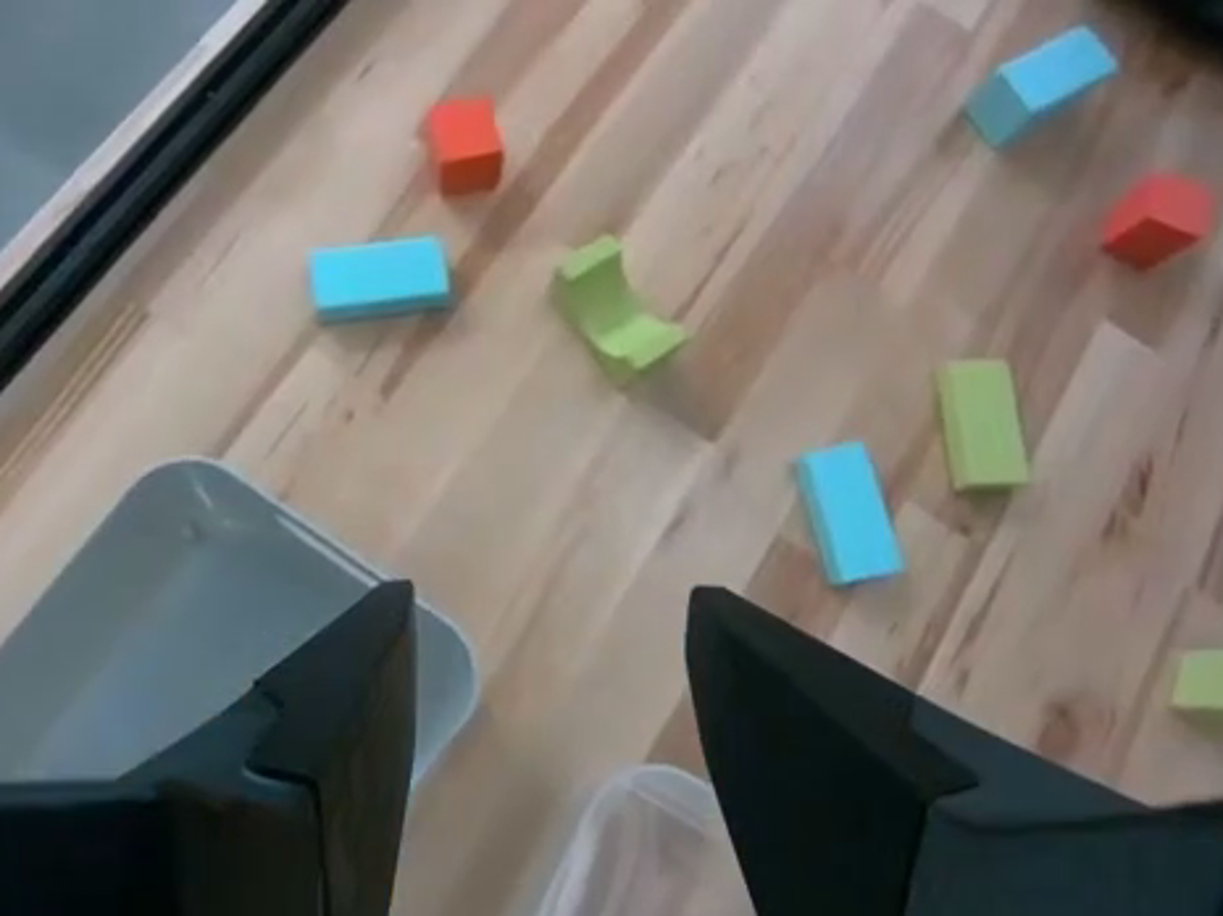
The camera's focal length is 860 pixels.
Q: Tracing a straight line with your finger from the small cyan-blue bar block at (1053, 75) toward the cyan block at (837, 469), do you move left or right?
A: left
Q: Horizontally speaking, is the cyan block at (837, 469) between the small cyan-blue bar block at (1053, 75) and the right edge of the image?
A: no
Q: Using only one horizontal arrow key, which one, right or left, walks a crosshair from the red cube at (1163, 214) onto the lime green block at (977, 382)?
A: left
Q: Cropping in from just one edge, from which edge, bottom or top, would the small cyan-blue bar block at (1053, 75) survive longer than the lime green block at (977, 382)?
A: bottom
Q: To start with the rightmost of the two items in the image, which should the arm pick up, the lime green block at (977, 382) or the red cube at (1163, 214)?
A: the red cube
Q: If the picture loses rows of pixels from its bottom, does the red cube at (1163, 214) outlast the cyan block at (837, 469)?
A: yes
